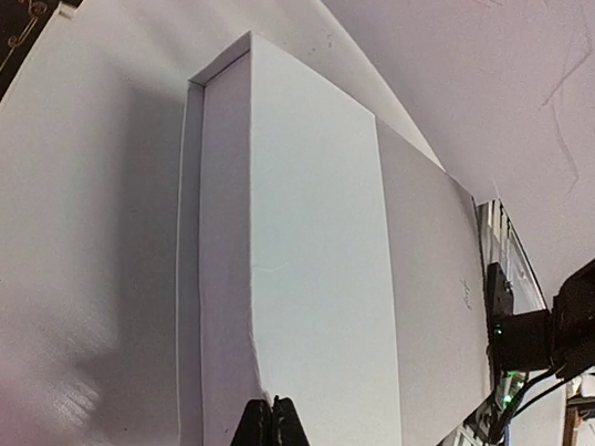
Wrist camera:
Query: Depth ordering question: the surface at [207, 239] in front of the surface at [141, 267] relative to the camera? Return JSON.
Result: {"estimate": true}
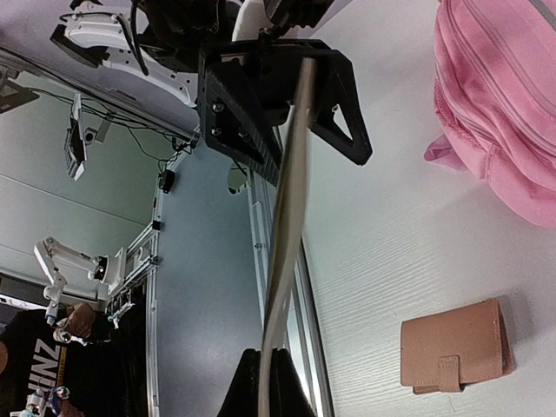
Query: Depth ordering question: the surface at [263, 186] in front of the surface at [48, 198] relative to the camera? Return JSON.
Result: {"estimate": true}
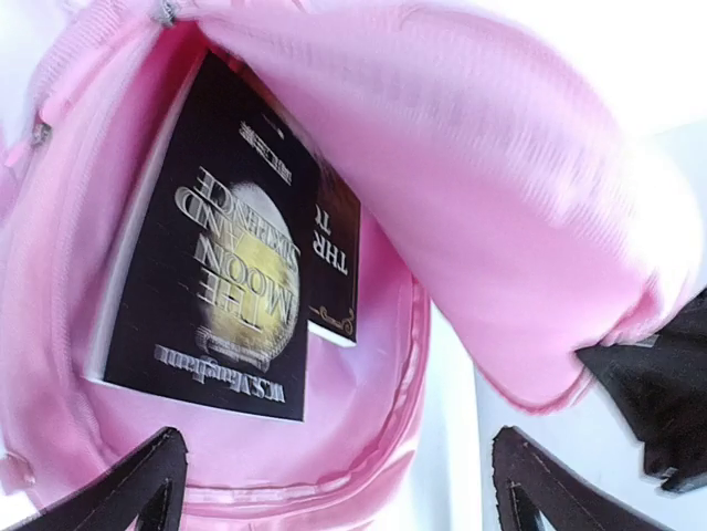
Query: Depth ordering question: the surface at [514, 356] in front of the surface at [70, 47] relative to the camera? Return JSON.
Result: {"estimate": false}
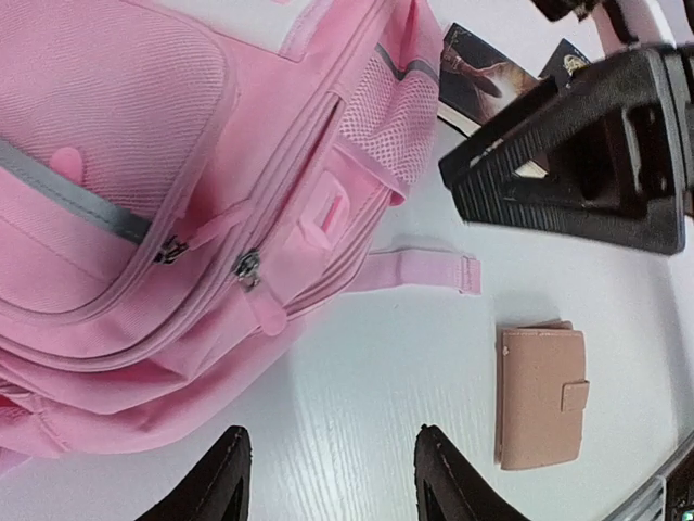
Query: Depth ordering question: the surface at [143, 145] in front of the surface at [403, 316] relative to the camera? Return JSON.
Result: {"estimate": true}
